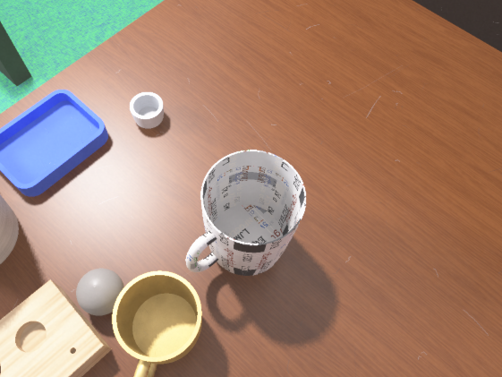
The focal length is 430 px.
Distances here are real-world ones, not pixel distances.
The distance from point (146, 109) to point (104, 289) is 0.227 m.
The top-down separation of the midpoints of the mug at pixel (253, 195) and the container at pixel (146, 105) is 0.189 m.
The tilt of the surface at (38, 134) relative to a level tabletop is 0 degrees.
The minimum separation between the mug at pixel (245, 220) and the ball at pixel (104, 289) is 0.065 m.
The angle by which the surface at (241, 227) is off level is 0 degrees.
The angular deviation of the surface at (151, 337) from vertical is 90 degrees.
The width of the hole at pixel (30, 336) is 0.026 m.
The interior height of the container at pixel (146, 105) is 0.019 m.
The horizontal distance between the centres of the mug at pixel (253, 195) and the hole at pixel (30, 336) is 0.215 m.
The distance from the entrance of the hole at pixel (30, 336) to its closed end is 0.010 m.
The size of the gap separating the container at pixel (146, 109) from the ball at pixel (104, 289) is 0.174 m.
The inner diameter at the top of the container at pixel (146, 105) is 0.030 m.
